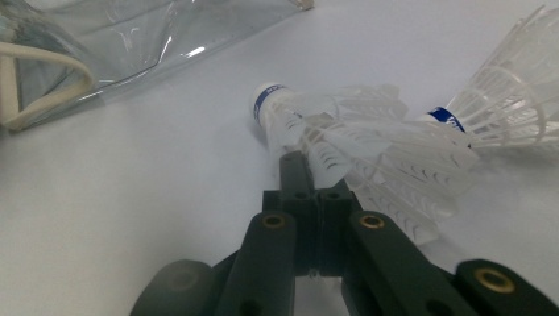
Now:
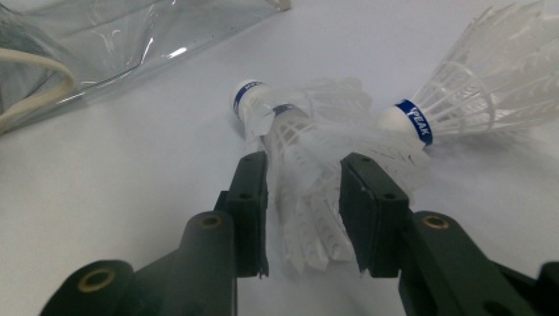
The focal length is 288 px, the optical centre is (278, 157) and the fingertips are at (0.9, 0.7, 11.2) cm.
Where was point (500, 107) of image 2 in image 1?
[552, 119]
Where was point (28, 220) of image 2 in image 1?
[41, 221]
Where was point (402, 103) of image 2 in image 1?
[437, 111]
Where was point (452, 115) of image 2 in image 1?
[493, 126]
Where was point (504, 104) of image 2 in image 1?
[556, 116]
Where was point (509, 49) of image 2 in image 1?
out of view
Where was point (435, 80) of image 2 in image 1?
[476, 87]
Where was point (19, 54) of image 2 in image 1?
[38, 52]
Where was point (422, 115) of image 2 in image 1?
[460, 125]
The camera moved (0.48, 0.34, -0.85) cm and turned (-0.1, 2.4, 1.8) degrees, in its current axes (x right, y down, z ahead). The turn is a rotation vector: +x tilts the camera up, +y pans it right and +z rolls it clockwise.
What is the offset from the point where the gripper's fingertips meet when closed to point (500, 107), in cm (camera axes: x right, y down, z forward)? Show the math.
In image 1: (552, 119)
Lens distortion: small
With the camera's turn undone = (552, 119) rotated by (0.1, -2.4, -1.8) degrees = (529, 112)
Disparity in x = 529 - 500 = 29 px
Pixels from centre = 529 - 278 = 251 px
Depth = (focal length * move right - pixels from centre * move ahead) / disparity = (288 * 0.48 - 251 * (-0.85)) / 29 = (138.24 - (-213.35)) / 29 = 351.59 / 29 = 12.1 cm
Right of the camera = (x - centre x) * depth / focal length = (500 - 278) * 12.1 / 288 = 9.3 cm
Down from the camera = (y - centre y) * depth / focal length = (107 - 157) * 12.1 / 288 = -2.1 cm
From the fingertips = (right, down, depth) - fingertips = (9.3, -2.1, 12.1) - (0.9, 0.7, 11.2) = (8.4, -2.8, 0.9) cm
Would the fingertips close on that exact spot? no
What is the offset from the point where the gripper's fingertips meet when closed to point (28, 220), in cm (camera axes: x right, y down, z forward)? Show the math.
In image 1: (41, 221)
Lens distortion: small
With the camera's turn undone = (41, 221) rotated by (0.1, -2.4, -1.8) degrees = (22, 231)
Disparity in y = 231 - 220 = 11 px
Pixels from centre = 231 - 157 = 74 px
Depth = (focal length * move down - pixels from centre * move ahead) / disparity = (288 * 0.34 - 74 * (-0.85)) / 11 = (97.92 - (-62.9)) / 11 = 160.82 / 11 = 14.6 cm
Right of the camera ~ -12.9 cm
Down from the camera ~ 3.2 cm
From the fingertips = (right, down, depth) - fingertips = (-12.9, 3.2, 14.6) - (0.9, 0.7, 11.2) = (-13.8, 2.5, 3.4) cm
Would the fingertips close on that exact spot? no
